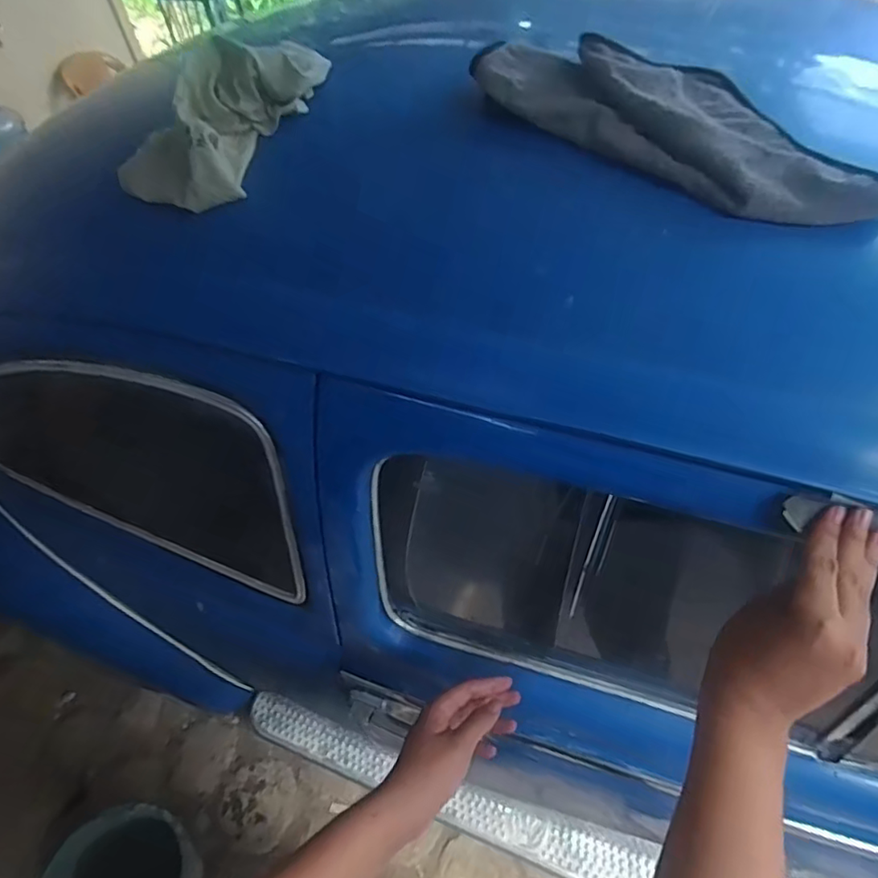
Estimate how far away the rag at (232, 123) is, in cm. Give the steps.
Endpoints: (288, 40), (191, 212)
Actual span ~ 18.6 cm
Apparent span = sqrt((288 - 191)**2 + (212 - 40)**2) = 197 px
Focal length ~ 560 px
Distance = focal length * actual span / apparent span = 560 * 18.6 / 197 = 52.9 cm
